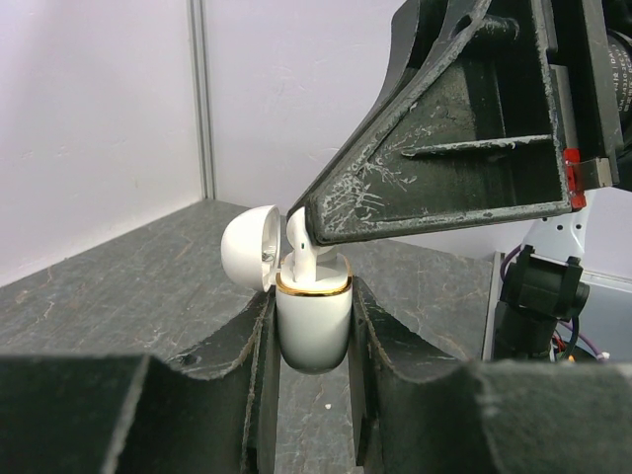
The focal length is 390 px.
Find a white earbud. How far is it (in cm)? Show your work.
Position in the image: (312, 280)
Edges: (248, 210), (344, 353)
Apparent size = √((344 - 248)² + (353 - 210)²) = 172 px
Physical size ≈ 5.0 cm
Distance from the camera = focal length × physical size / apparent size = 390 × 5.0 / 172 = 11.3 cm
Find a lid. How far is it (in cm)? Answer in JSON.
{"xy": [251, 239], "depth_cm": 10.5}
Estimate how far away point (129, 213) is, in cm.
83.8
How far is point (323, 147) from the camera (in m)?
0.865
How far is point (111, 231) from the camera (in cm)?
80.0
